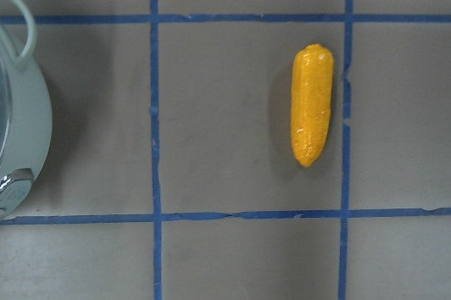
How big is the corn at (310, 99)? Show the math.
Real size ≈ 14.0 cm
Opposite edges: (307, 166), (314, 44)
Size in pixels = √((314 - 307)² + (166 - 44)²) = 122 px
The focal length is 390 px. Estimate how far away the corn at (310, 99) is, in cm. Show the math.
Depth = focal length · real size / size in pixels = 390 · 14.0 / 122 = 44.8 cm
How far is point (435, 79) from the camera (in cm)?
48.2
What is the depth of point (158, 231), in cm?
48.9
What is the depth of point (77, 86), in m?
0.469
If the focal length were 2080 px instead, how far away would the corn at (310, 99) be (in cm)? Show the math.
Depth = focal length · real size / size in pixels = 2080 · 14.0 / 122 = 238.7 cm
